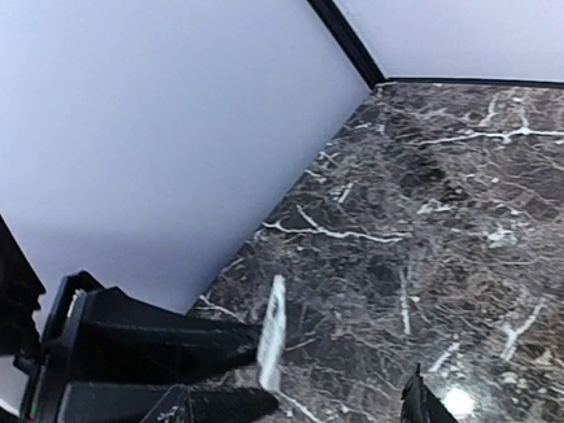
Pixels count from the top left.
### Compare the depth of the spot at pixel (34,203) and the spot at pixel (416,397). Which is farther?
The spot at pixel (34,203).

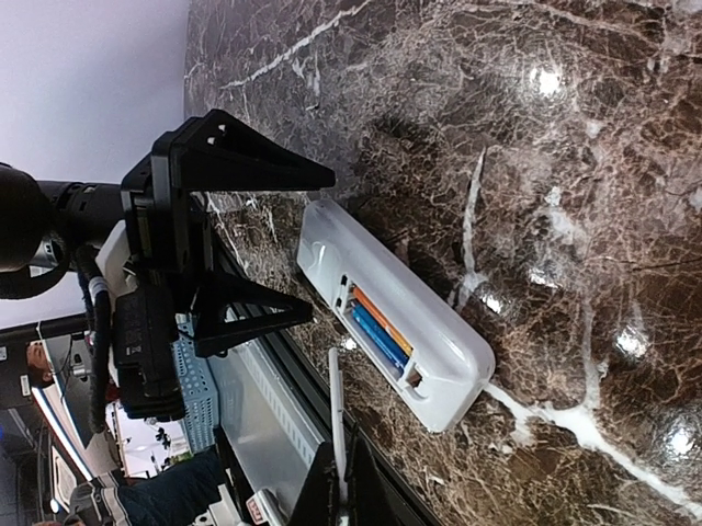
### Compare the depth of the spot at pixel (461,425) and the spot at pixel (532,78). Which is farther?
The spot at pixel (461,425).

